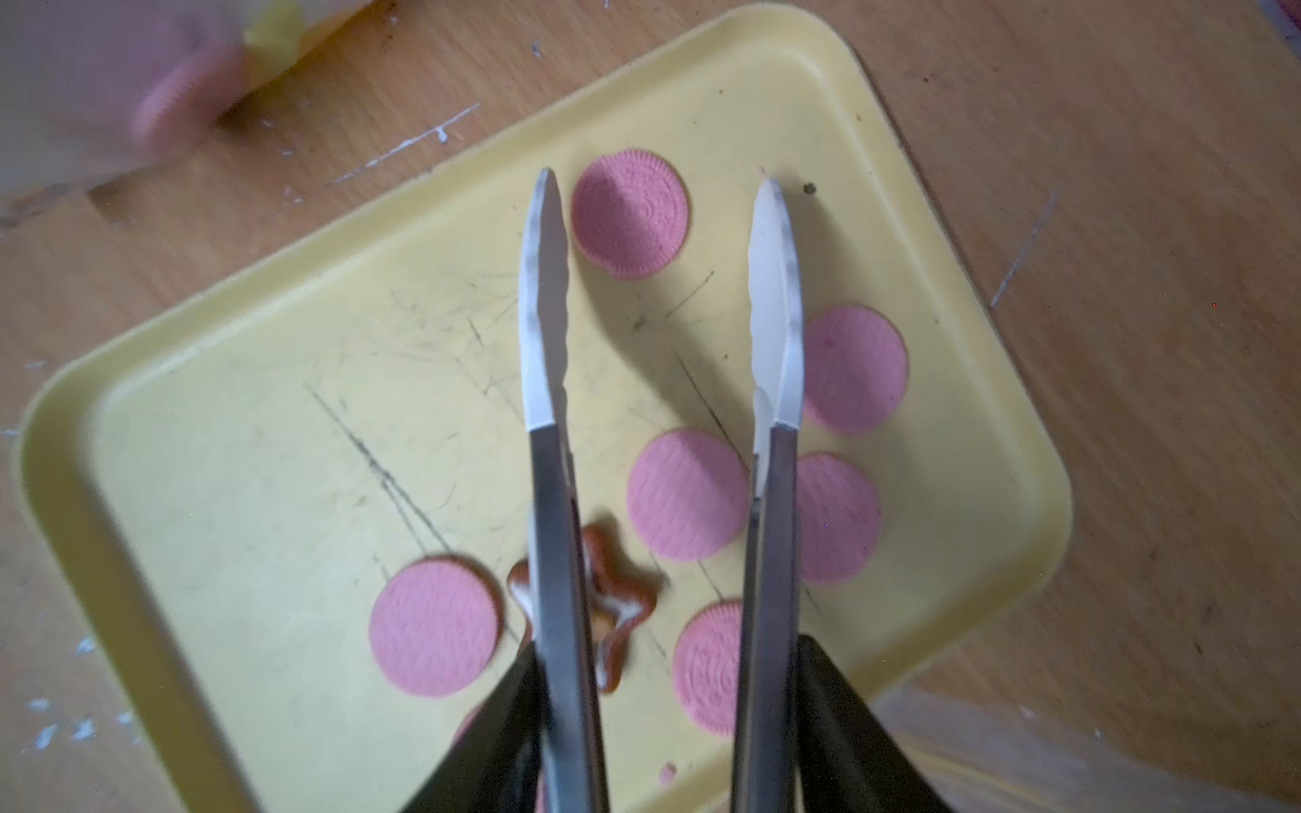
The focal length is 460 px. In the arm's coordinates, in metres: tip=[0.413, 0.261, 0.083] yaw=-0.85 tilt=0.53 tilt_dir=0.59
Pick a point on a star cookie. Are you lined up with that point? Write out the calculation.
Star cookie: at (618, 604)
Where the gripper would land: (646, 567)
Offset right in the image ≈ -0.009 m
Offset up in the image ≈ -0.008 m
Image right, in the arm's axes = (cos(yaw), sin(yaw)) = (cos(-0.85), sin(-0.85)) = (0.660, -0.751)
Image up, in the arm's axes = (-sin(yaw), cos(yaw)) = (0.751, 0.660)
Move = offset right × image right + offset up × image up = -0.009 × (0.660, -0.751) + (-0.008) × (0.751, 0.660) = (-0.012, 0.001) m
Goal = tip + move = (0.413, 0.261) + (-0.012, 0.001) = (0.401, 0.262) m
Distance to move = √((-0.012)² + 0.001²) = 0.012 m
Lined up (within 0.02 m)? 0.012 < 0.02, so yes
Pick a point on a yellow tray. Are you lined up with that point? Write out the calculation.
Yellow tray: at (211, 421)
Where the gripper would land: (646, 567)
Offset right in the image ≈ -0.150 m
Offset up in the image ≈ 0.047 m
Image right, in the arm's axes = (cos(yaw), sin(yaw)) = (cos(-0.85), sin(-0.85)) = (0.660, -0.751)
Image up, in the arm's axes = (-sin(yaw), cos(yaw)) = (0.751, 0.660)
Move = offset right × image right + offset up × image up = -0.150 × (0.660, -0.751) + 0.047 × (0.751, 0.660) = (-0.064, 0.144) m
Goal = tip + move = (0.413, 0.261) + (-0.064, 0.144) = (0.349, 0.405) m
Distance to move = √((-0.064)² + 0.144²) = 0.158 m
Lined up (within 0.02 m)? 0.158 ≥ 0.02, so no
